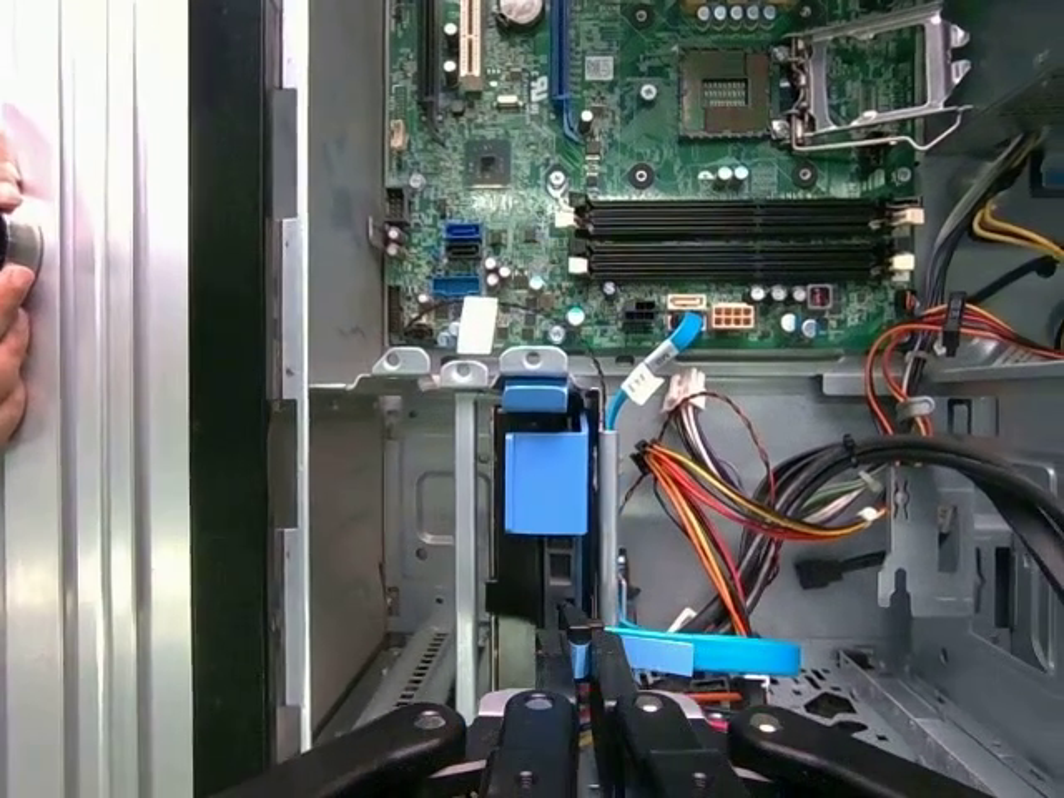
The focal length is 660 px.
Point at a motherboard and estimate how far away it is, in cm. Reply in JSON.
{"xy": [600, 173], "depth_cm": 30.4}
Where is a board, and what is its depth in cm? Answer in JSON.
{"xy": [482, 165], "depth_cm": 30.6}
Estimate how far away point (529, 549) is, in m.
0.171
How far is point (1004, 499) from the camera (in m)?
0.218
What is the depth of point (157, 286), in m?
0.337
